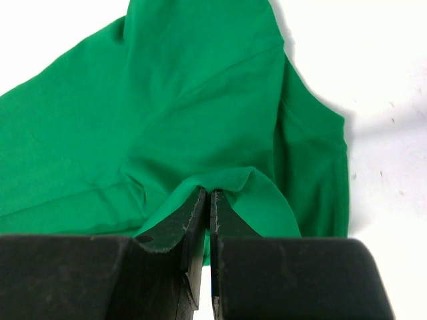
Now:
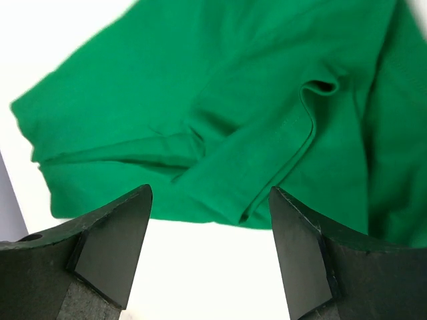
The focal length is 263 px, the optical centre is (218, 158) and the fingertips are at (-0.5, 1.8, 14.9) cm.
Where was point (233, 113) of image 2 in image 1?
[169, 158]
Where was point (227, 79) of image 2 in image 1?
[160, 129]
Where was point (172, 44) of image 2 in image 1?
[101, 99]
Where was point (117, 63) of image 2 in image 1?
[39, 119]
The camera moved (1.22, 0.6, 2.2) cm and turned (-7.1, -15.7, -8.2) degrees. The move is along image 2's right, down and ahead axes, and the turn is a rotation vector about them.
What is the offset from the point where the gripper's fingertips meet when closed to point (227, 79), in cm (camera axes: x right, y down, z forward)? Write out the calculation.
Match in image 1: (160, 129)
Lens distortion: small
Without the rotation = (160, 129) rotated by (7.1, 15.7, 8.2) degrees = (239, 93)
Disparity in y = 93 - 79 = 14 px
Pixels from centre = 93 - 158 = -65 px
Depth = (focal length * move down - pixels from centre * move ahead) / disparity = (263 * 0.6 - (-65) * 2.2) / 14 = (157.8 - (-143)) / 14 = 300.8 / 14 = 21.5 cm
Right of the camera = (x - centre x) * depth / focal length = (227 - 218) * 21.5 / 263 = 0.7 cm
Down from the camera = (y - centre y) * depth / focal length = (79 - 158) * 21.5 / 263 = -6.5 cm
Offset = (right, down, depth) - fingertips = (0.7, -6.5, 21.5) - (-0.5, 1.8, 14.9) = (1.2, -8.3, 6.6) cm
If I closed now, would that point be between the fingertips? no
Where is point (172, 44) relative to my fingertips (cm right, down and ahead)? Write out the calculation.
Match in image 1: (101, 99)
Lens distortion: small
Without the rotation = (101, 99) rotated by (7.1, 15.7, 8.2) degrees = (188, 59)
Disparity in x = 188 - 172 = 16 px
Pixels from centre = 188 - 218 = -30 px
Depth = (focal length * move right - pixels from centre * move ahead) / disparity = (263 * 1.22 - (-30) * 2.2) / 16 = (320.86 - (-66)) / 16 = 386.86 / 16 = 24.2 cm
Right of the camera = (x - centre x) * depth / focal length = (172 - 218) * 24.2 / 263 = -4.2 cm
Down from the camera = (y - centre y) * depth / focal length = (44 - 158) * 24.2 / 263 = -10.5 cm
Offset = (right, down, depth) - fingertips = (-4.2, -10.5, 24.2) - (-0.5, 1.8, 14.9) = (-3.7, -12.3, 9.3) cm
If I closed now, would that point be between the fingertips? no
